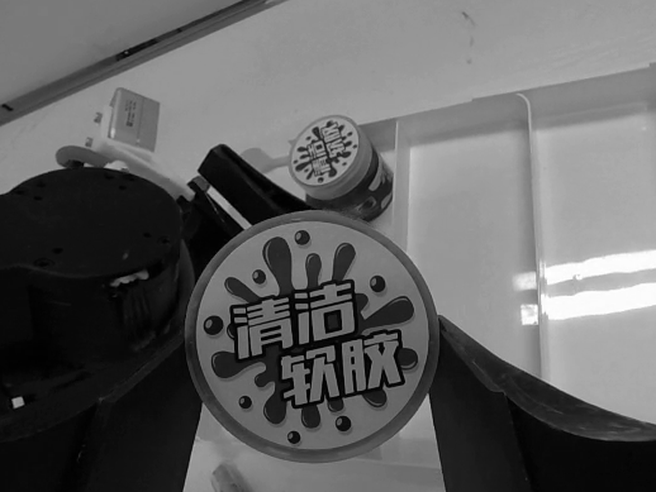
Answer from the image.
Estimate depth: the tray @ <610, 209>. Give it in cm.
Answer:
about 34.1 cm
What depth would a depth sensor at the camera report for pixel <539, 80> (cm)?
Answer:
about 40.4 cm
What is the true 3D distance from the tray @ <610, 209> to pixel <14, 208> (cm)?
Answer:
about 34.6 cm
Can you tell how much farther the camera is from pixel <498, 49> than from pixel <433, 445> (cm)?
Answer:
about 9.1 cm
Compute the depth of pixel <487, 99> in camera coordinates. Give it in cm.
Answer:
about 37.8 cm
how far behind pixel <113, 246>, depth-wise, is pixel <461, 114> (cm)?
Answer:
about 24.9 cm
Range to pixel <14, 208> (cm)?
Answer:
about 15.3 cm
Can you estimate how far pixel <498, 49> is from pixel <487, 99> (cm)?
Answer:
about 8.4 cm
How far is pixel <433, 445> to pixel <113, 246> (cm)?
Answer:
about 27.2 cm
